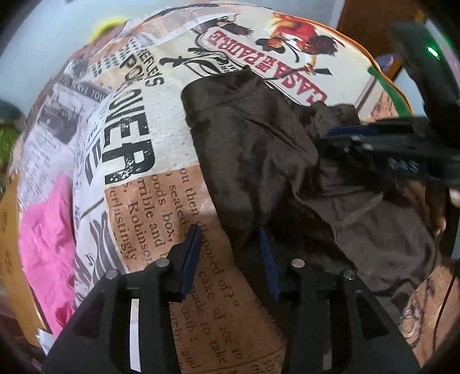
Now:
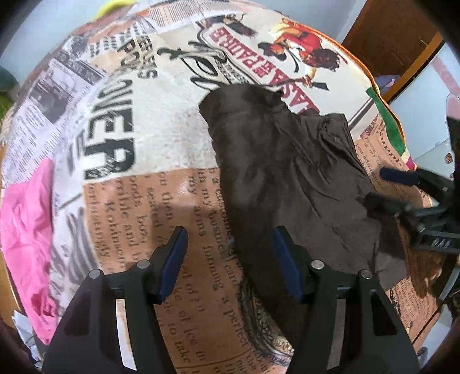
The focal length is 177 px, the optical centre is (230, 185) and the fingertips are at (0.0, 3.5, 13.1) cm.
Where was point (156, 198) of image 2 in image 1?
[180, 195]
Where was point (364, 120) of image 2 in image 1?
[371, 99]
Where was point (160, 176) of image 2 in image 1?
[182, 172]
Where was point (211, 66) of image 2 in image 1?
[214, 67]
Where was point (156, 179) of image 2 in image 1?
[178, 176]
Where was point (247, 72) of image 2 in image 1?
[250, 68]
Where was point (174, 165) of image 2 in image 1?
[193, 161]
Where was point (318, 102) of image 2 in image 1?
[323, 87]
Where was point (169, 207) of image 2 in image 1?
[193, 203]
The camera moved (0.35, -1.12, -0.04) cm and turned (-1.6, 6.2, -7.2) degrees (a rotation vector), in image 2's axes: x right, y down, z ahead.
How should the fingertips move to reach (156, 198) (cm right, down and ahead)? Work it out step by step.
Same point in image 1: (180, 195)
Lens distortion: too large to triangulate
Estimated depth ≈ 11.8 cm
Right of the camera ≈ -5.3 cm
Down from the camera ≈ 0.9 cm
Offset = (right, down, depth) − fingertips = (-5.3, 0.9, 11.8) − (0.0, 3.5, 13.1) = (-5.3, -2.6, -1.3) cm
Would the fingertips close on that exact spot? no
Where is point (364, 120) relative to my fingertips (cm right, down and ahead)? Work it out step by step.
Same point in image 1: (371, 99)
Lens distortion: too large to triangulate
Estimated depth ≈ 21.1 cm
Right of the camera ≈ 21.7 cm
Down from the camera ≈ -10.5 cm
Offset = (right, down, depth) − fingertips = (21.7, -10.5, 21.1) − (0.0, 3.5, 13.1) = (21.7, -14.0, 8.0) cm
Would the fingertips close on that exact spot? no
